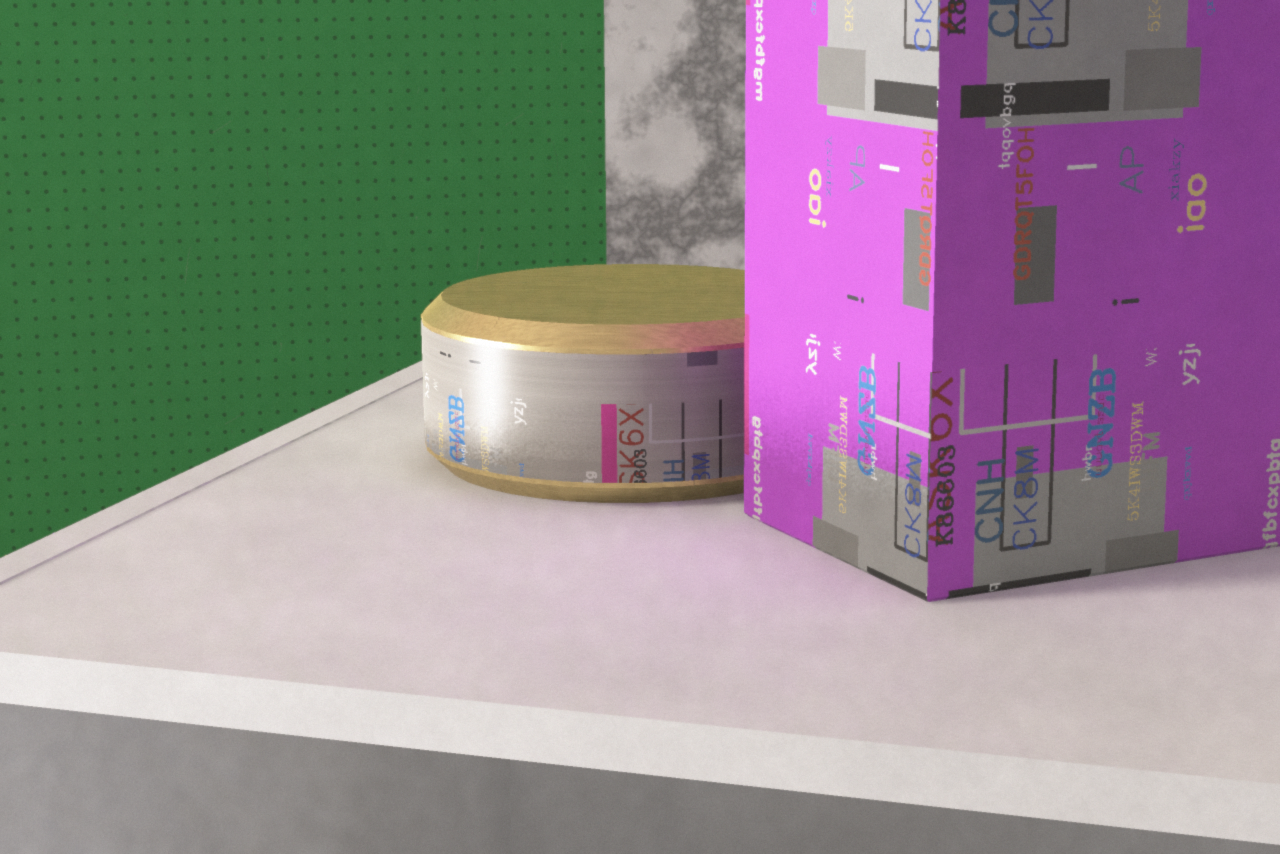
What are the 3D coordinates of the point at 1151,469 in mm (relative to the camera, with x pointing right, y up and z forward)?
(88, -7, 390)

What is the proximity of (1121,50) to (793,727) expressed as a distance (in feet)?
0.42

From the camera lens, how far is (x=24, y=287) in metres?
2.97

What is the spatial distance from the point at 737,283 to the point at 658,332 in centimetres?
5.2

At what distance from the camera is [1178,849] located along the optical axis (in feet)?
1.91

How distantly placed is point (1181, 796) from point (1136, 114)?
0.12 m

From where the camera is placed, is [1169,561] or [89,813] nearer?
[1169,561]

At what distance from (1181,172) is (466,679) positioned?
5.79 inches

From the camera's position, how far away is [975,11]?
35.7cm

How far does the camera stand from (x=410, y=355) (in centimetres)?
310.5

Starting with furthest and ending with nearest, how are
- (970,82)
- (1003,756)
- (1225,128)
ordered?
(1225,128), (970,82), (1003,756)

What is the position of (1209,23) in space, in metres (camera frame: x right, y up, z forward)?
(0.094, 0.067, 0.377)

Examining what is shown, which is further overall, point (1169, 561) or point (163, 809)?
point (163, 809)

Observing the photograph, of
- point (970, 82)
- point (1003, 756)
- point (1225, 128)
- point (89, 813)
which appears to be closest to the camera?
point (1003, 756)

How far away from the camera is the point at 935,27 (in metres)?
0.36

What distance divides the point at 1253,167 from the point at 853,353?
75mm

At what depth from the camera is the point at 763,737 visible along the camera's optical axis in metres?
0.32

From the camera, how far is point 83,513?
9.996ft

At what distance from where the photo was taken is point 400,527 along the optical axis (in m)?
0.42

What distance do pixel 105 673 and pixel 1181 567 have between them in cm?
18.2

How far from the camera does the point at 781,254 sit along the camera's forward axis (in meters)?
0.41

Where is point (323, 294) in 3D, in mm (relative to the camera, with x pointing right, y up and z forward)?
(-424, 178, 3059)
